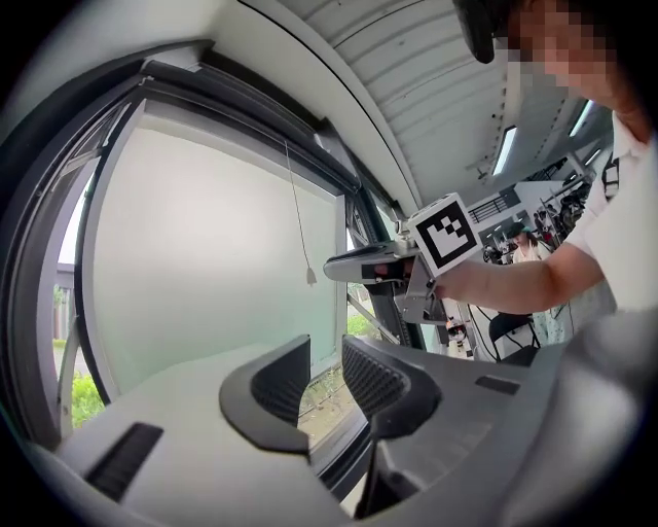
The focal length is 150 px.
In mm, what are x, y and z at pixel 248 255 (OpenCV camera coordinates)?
(-215, -17, 397)

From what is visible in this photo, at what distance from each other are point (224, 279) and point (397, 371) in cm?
40.7

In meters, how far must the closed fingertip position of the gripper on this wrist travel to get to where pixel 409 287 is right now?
0.098

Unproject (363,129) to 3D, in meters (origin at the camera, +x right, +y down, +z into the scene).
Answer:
(0.309, -1.132, 1.069)

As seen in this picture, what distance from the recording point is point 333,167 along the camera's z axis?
53.8 cm

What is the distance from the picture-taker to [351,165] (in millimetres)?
736

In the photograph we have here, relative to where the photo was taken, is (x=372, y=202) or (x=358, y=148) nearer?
(x=372, y=202)

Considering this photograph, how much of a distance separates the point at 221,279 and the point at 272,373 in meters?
0.355

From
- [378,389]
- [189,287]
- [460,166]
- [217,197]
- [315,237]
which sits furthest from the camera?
[460,166]

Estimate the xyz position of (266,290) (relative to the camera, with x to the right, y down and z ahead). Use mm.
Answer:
(-177, 85, 436)

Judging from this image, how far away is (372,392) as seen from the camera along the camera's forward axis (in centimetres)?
6.5

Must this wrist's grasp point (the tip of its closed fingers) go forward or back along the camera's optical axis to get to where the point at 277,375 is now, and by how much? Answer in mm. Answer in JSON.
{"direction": "back", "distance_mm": 38}

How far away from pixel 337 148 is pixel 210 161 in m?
0.747

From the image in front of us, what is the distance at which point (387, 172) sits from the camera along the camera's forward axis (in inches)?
65.16

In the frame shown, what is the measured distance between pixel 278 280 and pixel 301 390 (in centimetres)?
40.5

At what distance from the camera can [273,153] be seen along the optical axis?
414mm

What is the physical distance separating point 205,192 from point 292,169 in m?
0.309

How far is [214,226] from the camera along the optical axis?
0.327m

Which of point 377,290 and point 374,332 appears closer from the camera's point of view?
point 377,290

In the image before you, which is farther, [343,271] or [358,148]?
[358,148]

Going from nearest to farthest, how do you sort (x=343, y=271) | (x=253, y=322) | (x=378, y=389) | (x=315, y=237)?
(x=378, y=389), (x=343, y=271), (x=253, y=322), (x=315, y=237)

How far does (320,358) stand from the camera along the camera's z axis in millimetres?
587

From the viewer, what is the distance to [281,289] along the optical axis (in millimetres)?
475

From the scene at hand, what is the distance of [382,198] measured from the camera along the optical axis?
79.09 inches

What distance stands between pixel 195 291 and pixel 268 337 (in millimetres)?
243

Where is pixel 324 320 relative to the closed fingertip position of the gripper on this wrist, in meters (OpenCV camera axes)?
(-0.020, 0.191, 0.513)

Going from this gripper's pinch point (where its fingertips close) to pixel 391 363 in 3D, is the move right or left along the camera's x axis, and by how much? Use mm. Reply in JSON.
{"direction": "right", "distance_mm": 21}
